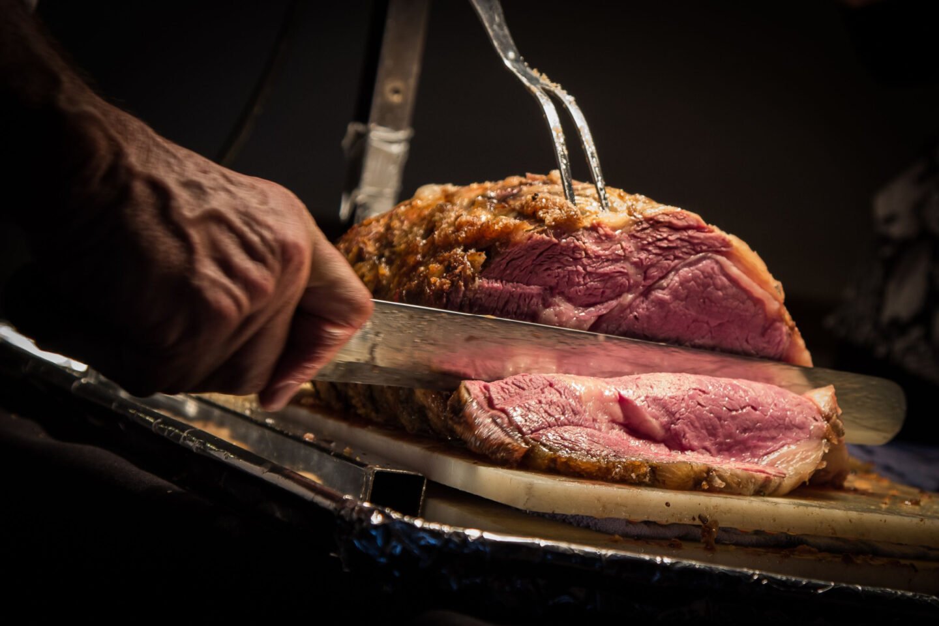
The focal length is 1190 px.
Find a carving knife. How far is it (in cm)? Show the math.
Location: (578, 352)
Edges: (353, 338), (902, 394)
Span in pixels = sqrt((902 - 353)**2 + (394 - 338)**2) = 552 px
True span ~ 26.4 cm
Depth = focal length * true span / span in pixels = 1190 * 26.4 / 552 = 56.9 cm
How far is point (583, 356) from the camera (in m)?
0.579
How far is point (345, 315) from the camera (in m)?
0.480
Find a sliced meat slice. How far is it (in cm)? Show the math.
Location: (653, 430)
Edges: (450, 416), (838, 441)
Span in pixels = sqrt((838 - 450)**2 + (441 - 416)**2) = 389 px
True span ~ 18.3 cm
Depth = focal length * true span / span in pixels = 1190 * 18.3 / 389 = 56.0 cm
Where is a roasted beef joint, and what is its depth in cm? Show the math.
Location: (612, 298)
Edges: (342, 238), (838, 430)
Span in pixels = sqrt((838 - 342)**2 + (430 - 238)**2) = 532 px
True span ~ 26.4 cm
Depth = focal length * true span / span in pixels = 1190 * 26.4 / 532 = 59.1 cm
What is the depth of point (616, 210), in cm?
60.7
